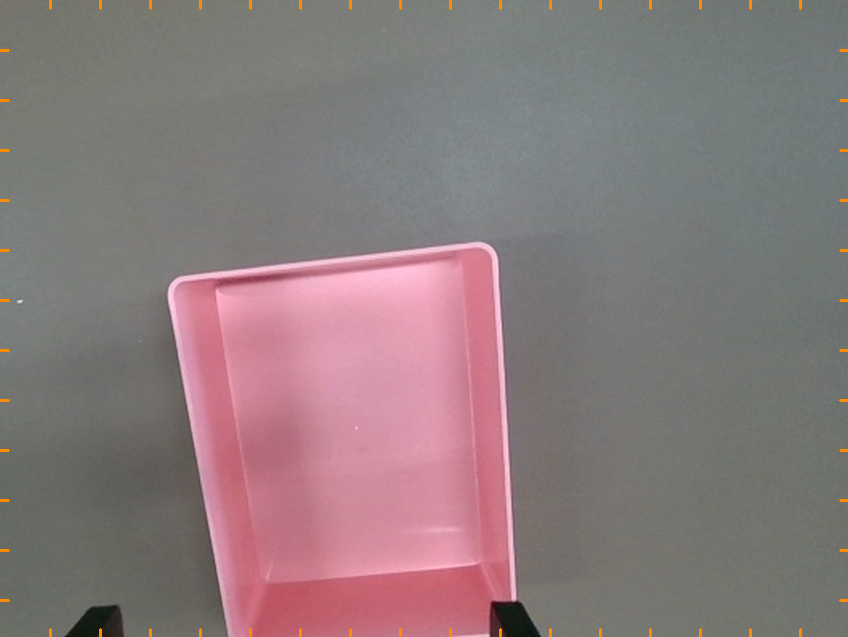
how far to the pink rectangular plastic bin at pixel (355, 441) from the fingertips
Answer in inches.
16.4 inches in a straight line.
